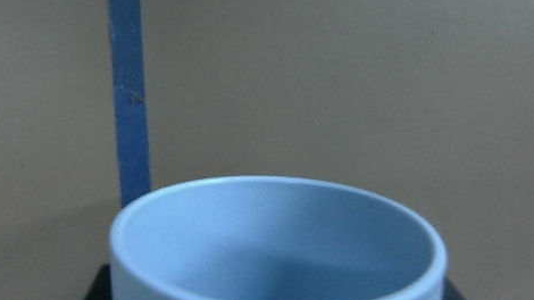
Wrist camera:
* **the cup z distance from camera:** 15 cm
